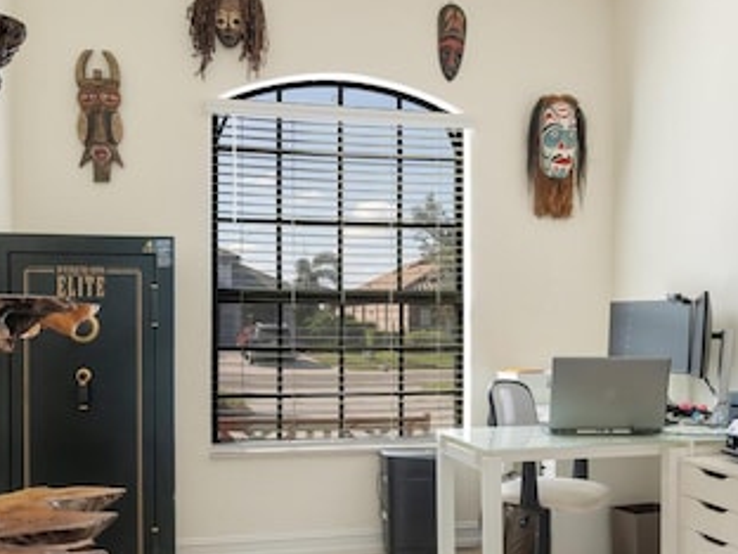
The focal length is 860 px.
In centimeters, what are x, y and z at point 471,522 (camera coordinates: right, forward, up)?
(56, 454, -133)

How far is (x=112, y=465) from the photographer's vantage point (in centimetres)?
354

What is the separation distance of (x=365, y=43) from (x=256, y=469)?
7.43 ft

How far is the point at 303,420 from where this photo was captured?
179 inches

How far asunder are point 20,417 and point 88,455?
31 centimetres

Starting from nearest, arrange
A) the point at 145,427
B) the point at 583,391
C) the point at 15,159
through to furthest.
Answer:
the point at 583,391
the point at 145,427
the point at 15,159

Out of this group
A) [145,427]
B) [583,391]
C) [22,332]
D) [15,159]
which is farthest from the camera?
[15,159]

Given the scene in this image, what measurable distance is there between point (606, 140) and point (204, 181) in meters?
2.22

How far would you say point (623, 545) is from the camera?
3988 millimetres

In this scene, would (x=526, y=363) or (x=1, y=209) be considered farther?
(x=526, y=363)

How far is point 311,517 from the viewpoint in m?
4.38

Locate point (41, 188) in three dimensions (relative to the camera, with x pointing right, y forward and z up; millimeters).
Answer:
(-1547, 4230, 406)

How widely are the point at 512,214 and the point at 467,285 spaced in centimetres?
46

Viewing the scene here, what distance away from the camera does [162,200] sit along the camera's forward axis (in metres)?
4.35

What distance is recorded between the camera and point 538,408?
156 inches

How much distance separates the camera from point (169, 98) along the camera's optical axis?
14.4ft

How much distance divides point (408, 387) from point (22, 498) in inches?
108

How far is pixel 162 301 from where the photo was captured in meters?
3.64

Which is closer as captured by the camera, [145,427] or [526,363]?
[145,427]

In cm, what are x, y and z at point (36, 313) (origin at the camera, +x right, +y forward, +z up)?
(-54, 144, -6)

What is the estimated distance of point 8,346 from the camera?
140cm

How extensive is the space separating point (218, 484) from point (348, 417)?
769mm

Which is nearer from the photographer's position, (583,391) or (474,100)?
(583,391)
